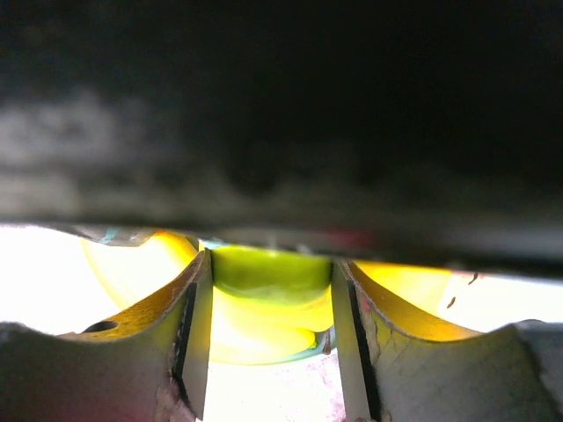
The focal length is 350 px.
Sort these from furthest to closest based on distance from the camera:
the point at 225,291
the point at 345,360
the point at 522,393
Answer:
the point at 225,291, the point at 345,360, the point at 522,393

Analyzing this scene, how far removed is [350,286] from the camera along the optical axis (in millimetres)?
104

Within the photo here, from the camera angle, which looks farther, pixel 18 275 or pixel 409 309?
pixel 18 275

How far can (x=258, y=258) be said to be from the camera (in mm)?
139

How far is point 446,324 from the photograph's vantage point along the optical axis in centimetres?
7.3

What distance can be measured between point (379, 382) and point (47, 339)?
64mm

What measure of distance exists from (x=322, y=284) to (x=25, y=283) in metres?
0.167

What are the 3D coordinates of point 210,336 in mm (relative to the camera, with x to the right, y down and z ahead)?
(-24, 43, 118)

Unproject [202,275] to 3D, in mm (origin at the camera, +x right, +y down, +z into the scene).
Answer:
(-26, 21, 115)

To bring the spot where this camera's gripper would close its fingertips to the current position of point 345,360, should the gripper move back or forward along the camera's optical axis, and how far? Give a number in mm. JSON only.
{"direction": "back", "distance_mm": 37}

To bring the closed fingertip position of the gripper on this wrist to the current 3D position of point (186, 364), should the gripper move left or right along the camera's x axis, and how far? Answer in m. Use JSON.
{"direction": "left", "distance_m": 0.022}

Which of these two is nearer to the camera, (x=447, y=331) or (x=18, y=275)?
(x=447, y=331)

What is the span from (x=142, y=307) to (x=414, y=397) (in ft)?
0.217

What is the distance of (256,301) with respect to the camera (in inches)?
5.82

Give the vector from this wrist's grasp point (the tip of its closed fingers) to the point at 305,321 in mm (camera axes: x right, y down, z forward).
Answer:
(15, 33, 20)

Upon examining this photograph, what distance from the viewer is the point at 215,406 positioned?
231 millimetres

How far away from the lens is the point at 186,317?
9.0 cm

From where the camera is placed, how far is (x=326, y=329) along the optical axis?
19.4 centimetres

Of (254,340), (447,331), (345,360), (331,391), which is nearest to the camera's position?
(447,331)

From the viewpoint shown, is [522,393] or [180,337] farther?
[180,337]

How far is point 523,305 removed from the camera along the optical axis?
10.27 inches

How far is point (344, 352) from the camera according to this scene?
0.370 ft

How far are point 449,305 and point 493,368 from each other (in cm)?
23.1

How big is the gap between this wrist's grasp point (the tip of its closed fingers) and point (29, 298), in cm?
15.0

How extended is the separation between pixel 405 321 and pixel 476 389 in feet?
0.104

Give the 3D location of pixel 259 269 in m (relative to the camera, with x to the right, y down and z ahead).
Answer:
(-0.008, 0.023, 0.140)

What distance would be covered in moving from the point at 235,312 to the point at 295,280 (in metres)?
0.038
